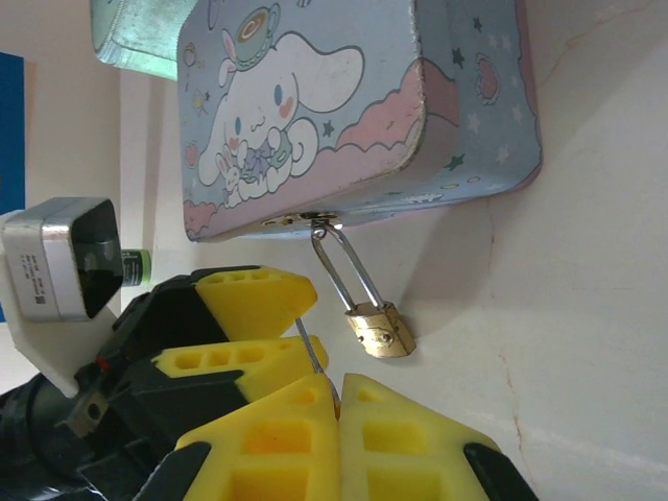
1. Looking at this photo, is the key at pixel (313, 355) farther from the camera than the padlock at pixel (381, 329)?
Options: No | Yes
No
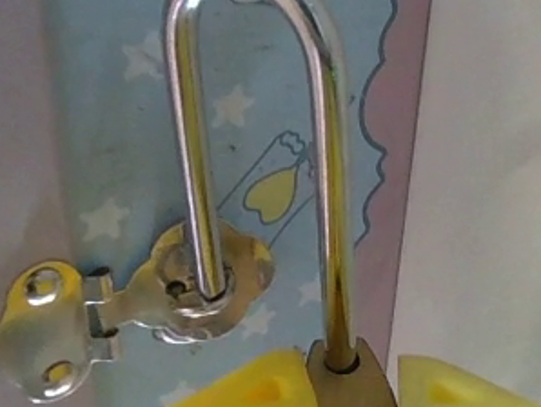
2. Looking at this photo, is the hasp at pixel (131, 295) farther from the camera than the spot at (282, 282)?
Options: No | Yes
No
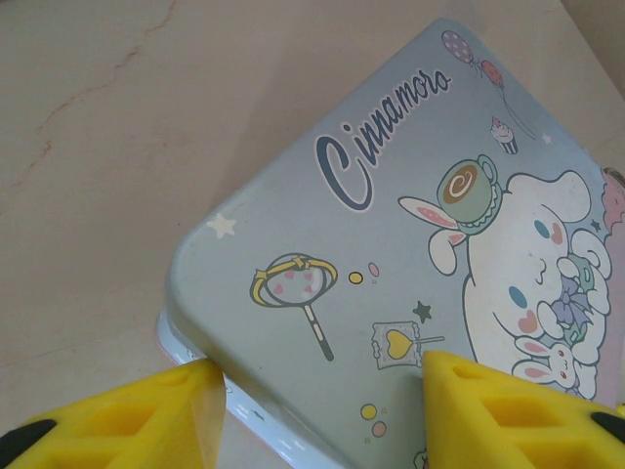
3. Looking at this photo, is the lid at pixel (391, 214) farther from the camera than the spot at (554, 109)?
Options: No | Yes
No
